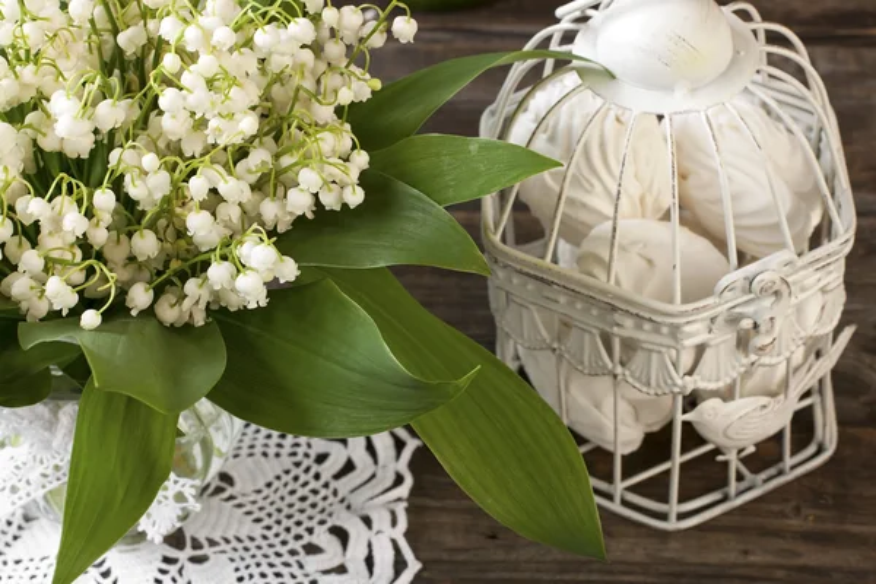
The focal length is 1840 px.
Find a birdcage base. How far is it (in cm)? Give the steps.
Location: (705, 462)
Opposite edges: (592, 479), (834, 450)
Apparent span = √((834 - 592)² + (479 - 450)²) = 244 px
Physical span ≈ 9.4 cm
Distance from the camera = focal length × physical span / apparent span = 1840 × 9.4 / 244 = 70.9 cm
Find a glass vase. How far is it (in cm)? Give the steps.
Location: (189, 457)
Opposite edges: (28, 513), (241, 428)
Apparent span = √((241 - 28)² + (513 - 428)²) = 229 px
Physical span ≈ 8.5 cm
Distance from the camera = focal length × physical span / apparent span = 1840 × 8.5 / 229 = 68.3 cm
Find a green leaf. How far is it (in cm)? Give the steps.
Location: (486, 425)
Opposite edges: (349, 270), (597, 556)
Apparent span = √((597 - 349)² + (556 - 270)²) = 379 px
Physical span ≈ 12.4 cm
Distance from the camera = focal length × physical span / apparent span = 1840 × 12.4 / 379 = 60.2 cm
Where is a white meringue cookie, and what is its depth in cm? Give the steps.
Location: (592, 159)
Opposite edges: (526, 105), (660, 216)
Apparent span = √((660 - 526)² + (216 - 105)²) = 174 px
Physical span ≈ 6.4 cm
Distance from the camera = focal length × physical span / apparent span = 1840 × 6.4 / 174 = 67.7 cm
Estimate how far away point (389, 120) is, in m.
0.619
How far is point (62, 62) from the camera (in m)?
0.547
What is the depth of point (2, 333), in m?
0.568
